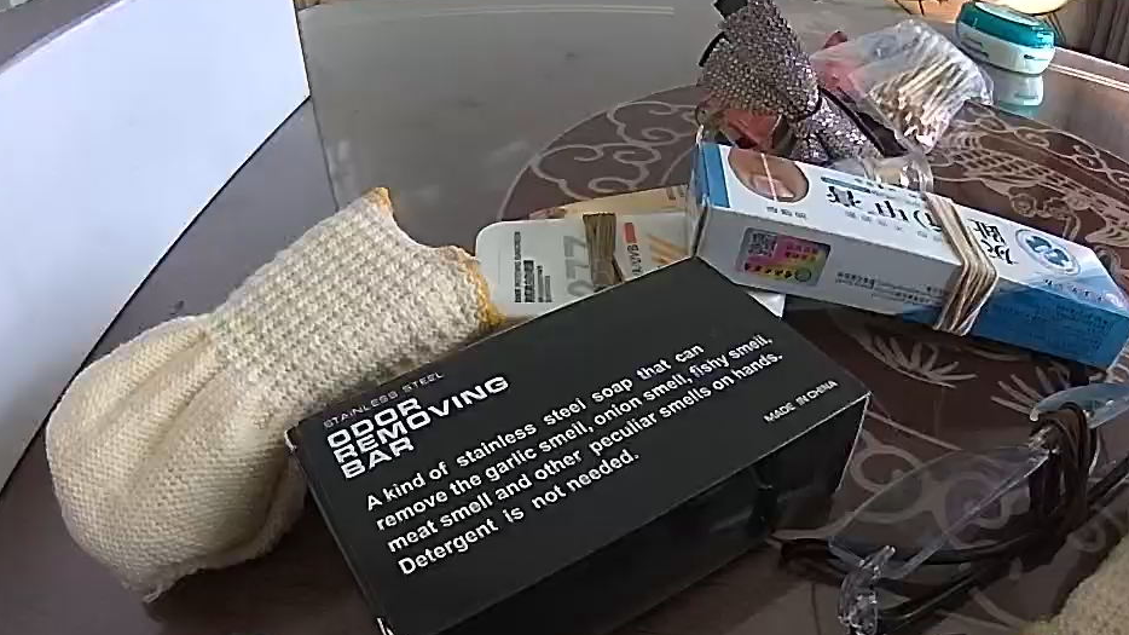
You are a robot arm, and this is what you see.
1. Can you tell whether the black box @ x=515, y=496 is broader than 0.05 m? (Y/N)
Y
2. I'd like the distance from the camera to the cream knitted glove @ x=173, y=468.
6.0 in
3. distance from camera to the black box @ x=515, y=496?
5.5 in
